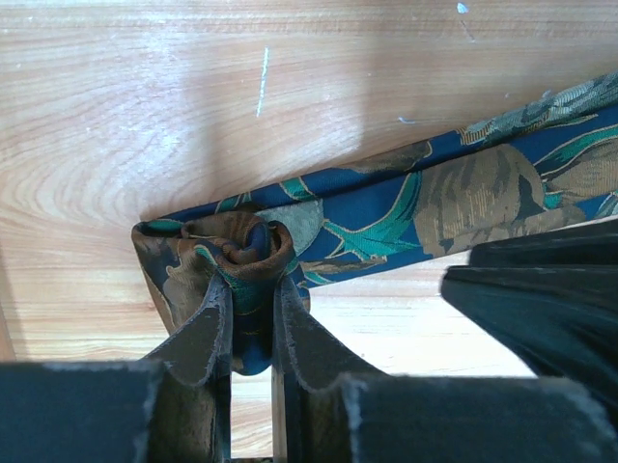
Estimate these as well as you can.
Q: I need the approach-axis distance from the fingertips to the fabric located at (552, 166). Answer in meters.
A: ~0.035 meters.
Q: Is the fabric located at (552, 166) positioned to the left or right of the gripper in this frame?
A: Right.
